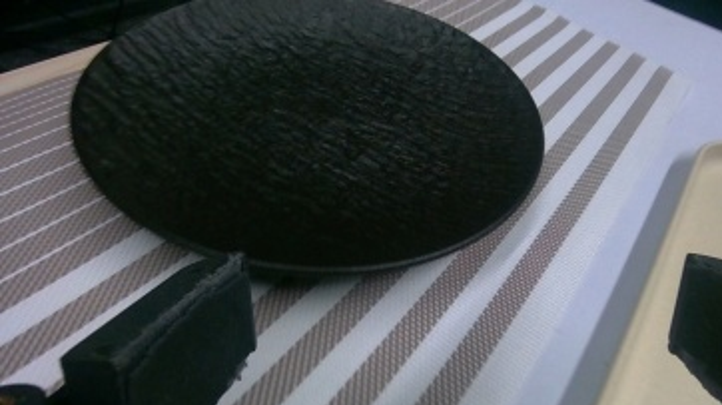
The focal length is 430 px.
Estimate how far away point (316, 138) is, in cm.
20.3
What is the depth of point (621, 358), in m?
0.162
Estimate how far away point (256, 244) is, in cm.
14.8
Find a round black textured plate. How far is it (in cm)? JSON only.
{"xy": [310, 134], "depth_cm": 20.4}
